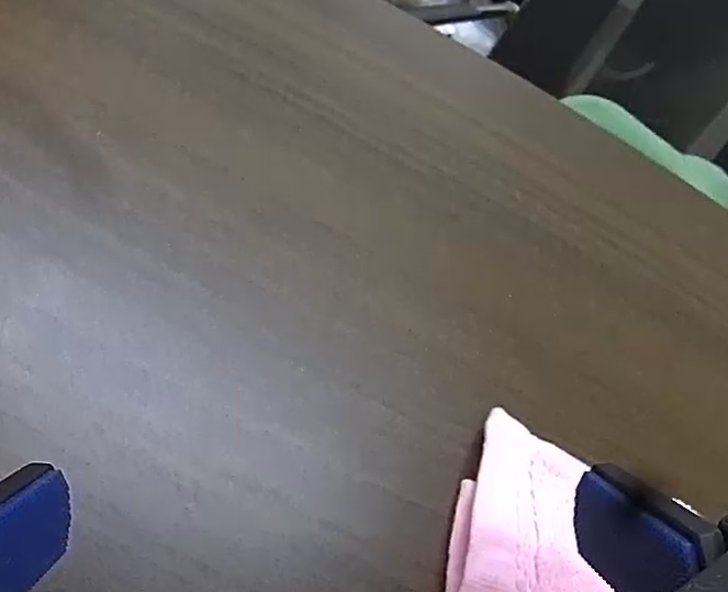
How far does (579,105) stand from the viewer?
102.7 cm

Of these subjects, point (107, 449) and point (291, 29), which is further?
point (291, 29)

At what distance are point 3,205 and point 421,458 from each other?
0.487 feet

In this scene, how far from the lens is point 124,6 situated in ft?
1.178

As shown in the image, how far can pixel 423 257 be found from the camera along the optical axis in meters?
0.319

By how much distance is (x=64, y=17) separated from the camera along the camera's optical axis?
326mm

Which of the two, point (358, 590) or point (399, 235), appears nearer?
point (358, 590)

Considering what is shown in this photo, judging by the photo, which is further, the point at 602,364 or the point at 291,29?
the point at 291,29

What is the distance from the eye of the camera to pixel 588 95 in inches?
40.85

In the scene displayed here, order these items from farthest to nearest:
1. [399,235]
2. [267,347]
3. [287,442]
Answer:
1. [399,235]
2. [267,347]
3. [287,442]

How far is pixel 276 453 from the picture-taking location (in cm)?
21.7

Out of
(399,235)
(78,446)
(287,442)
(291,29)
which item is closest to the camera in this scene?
(78,446)

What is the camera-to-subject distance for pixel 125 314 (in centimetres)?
22.6

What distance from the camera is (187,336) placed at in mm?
232

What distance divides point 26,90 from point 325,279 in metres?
0.132

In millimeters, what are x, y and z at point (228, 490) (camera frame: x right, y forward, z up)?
(-34, 200, -49)

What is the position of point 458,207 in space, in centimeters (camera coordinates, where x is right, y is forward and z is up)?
(4.2, 35.9, 3.9)

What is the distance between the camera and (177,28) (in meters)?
0.364

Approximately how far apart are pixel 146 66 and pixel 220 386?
0.168 metres

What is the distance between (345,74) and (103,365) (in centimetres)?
24.8

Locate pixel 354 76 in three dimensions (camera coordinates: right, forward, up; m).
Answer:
(-0.005, 0.411, 0.113)

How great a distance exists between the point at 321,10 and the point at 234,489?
341 millimetres

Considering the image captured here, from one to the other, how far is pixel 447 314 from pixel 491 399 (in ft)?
0.127
